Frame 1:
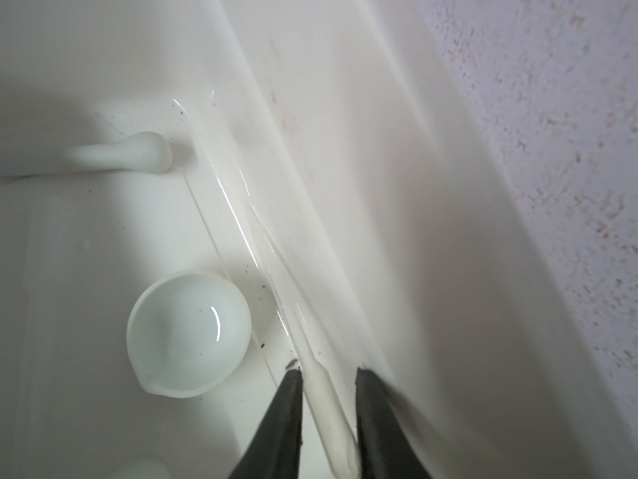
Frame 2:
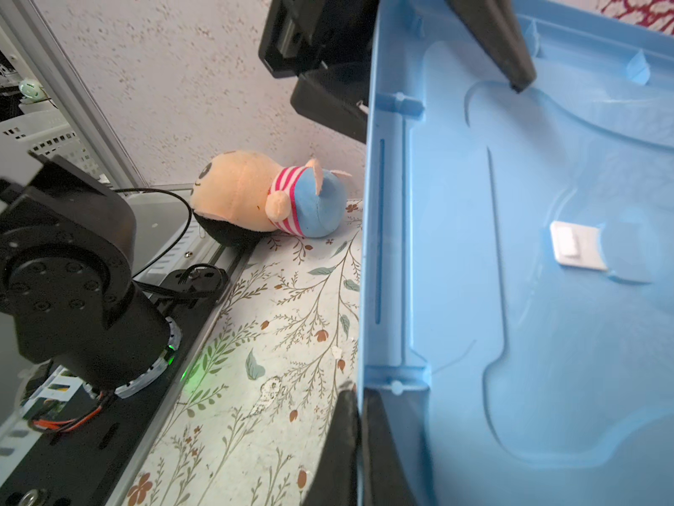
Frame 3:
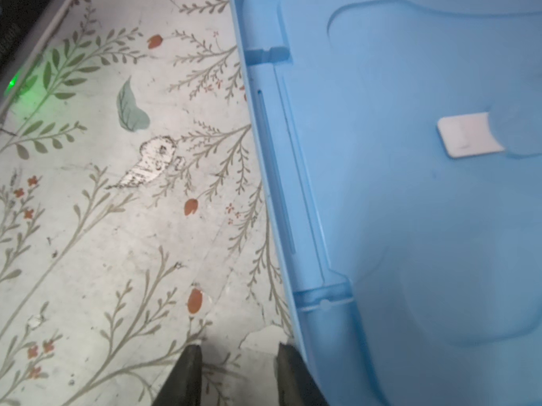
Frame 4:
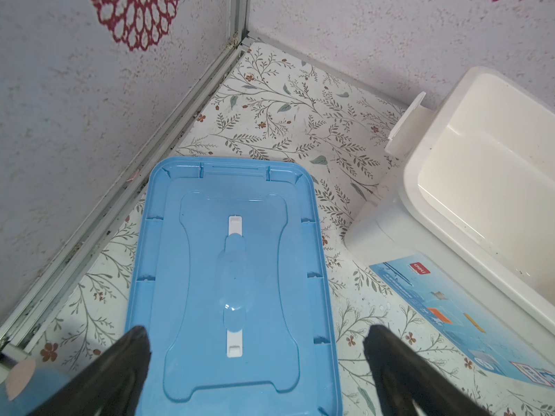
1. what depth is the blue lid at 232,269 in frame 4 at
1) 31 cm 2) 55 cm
1
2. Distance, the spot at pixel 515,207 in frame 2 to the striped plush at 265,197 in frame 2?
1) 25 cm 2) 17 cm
1
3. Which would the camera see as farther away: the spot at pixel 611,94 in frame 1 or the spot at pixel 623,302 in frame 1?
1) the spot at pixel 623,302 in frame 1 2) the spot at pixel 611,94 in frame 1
1
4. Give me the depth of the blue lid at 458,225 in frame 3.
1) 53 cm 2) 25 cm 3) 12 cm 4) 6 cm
3
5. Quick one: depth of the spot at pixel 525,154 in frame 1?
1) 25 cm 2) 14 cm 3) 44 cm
1
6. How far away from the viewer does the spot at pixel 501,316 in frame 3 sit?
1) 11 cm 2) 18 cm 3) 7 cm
1
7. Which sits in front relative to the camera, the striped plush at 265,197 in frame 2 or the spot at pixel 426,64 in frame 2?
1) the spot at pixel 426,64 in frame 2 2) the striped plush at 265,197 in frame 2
1
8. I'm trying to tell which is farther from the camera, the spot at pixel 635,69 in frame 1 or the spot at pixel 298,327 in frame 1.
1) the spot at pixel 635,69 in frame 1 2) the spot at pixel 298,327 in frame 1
1
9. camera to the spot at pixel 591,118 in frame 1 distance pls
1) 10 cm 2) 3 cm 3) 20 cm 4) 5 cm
3
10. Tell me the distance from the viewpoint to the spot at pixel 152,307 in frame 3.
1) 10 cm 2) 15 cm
1
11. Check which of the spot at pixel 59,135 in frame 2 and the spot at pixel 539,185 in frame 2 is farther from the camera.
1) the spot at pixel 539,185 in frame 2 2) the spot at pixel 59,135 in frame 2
2
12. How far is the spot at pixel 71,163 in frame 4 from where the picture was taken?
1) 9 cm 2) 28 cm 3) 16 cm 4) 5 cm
2
